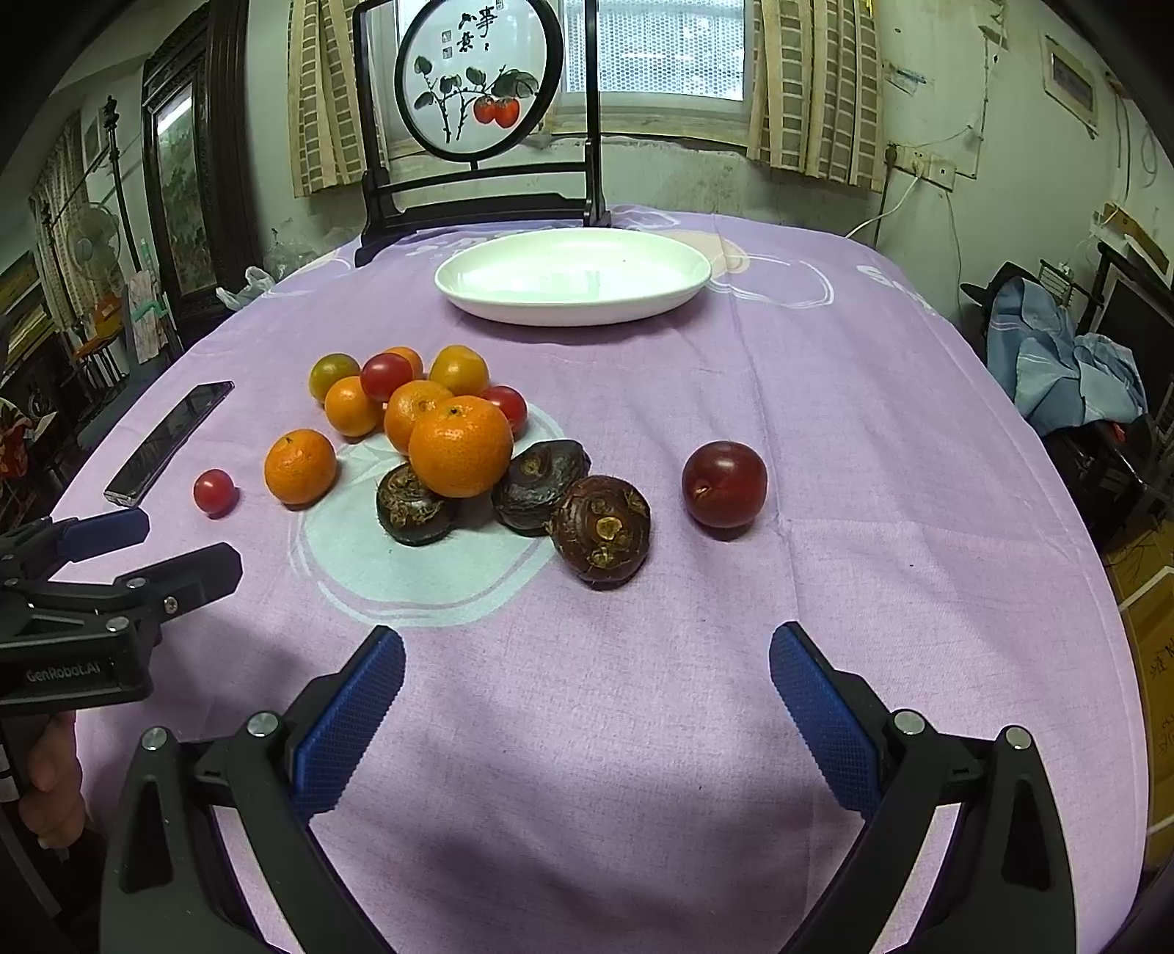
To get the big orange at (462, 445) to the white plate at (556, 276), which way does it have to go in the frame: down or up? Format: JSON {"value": "up"}
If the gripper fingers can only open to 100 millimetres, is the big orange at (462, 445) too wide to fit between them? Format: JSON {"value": false}
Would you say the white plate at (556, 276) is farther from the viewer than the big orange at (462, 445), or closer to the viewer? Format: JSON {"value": "farther"}
